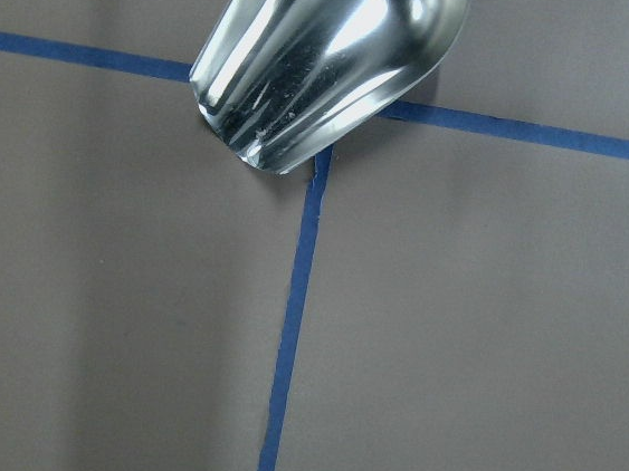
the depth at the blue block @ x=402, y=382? I can't find the blue block in this picture.
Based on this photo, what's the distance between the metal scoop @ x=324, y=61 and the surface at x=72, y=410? ~24.9 cm.
